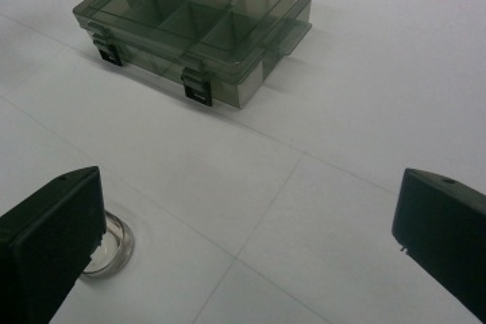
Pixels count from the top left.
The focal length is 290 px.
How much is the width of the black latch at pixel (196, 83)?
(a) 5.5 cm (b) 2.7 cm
(b) 2.7 cm
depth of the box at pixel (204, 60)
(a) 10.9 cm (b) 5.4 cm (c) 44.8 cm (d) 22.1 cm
(d) 22.1 cm
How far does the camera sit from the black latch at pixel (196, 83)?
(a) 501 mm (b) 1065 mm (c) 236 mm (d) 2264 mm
(c) 236 mm
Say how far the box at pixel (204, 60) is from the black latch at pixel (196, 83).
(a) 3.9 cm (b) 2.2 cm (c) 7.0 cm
(b) 2.2 cm
